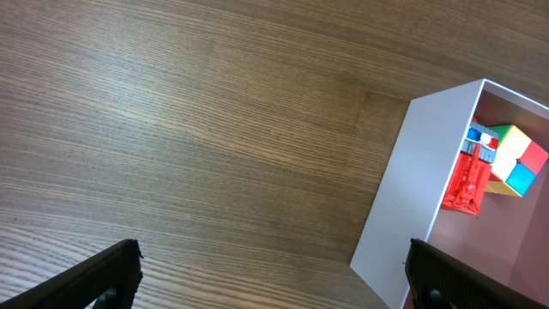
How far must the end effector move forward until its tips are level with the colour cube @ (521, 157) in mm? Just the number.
160
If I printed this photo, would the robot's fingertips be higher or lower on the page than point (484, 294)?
higher
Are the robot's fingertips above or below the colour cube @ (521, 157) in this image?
below
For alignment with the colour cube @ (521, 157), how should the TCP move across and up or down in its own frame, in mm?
230 to the right, 43 down
